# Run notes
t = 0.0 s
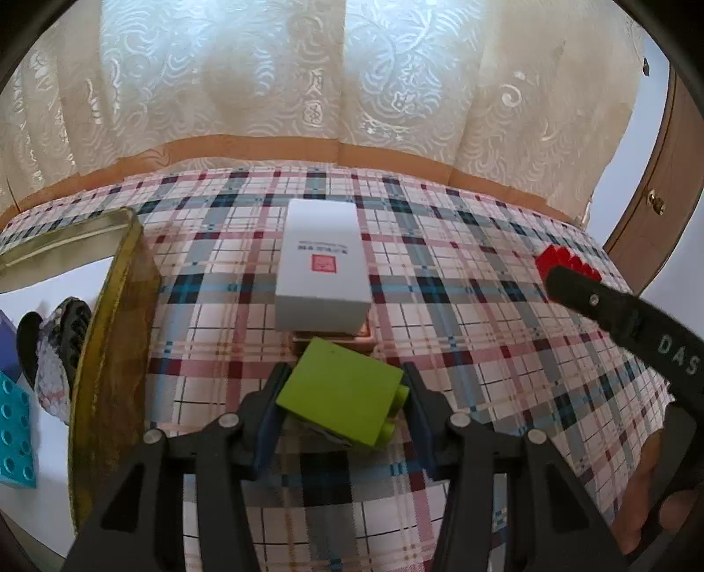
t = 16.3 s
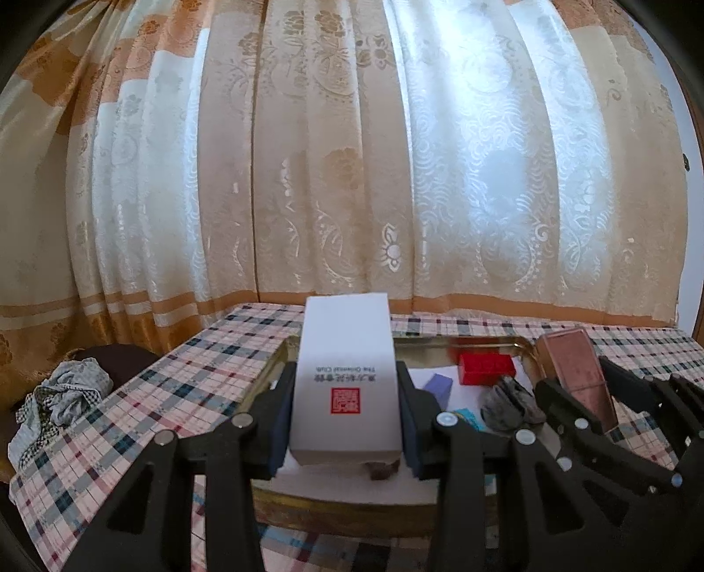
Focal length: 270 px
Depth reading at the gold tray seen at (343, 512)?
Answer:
11.1 centimeters.
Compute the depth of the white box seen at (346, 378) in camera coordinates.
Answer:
10.1 centimeters.
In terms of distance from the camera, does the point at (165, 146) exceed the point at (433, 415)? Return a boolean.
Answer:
True
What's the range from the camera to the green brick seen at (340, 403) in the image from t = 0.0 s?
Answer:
8.8 centimeters.
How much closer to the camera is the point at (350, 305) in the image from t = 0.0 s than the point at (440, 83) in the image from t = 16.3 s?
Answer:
20.7 centimeters.
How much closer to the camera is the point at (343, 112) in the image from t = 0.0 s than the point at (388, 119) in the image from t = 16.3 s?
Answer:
11.2 centimeters.
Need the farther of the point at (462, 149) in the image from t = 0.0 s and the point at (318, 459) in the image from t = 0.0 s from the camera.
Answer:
The point at (462, 149) in the image from t = 0.0 s.
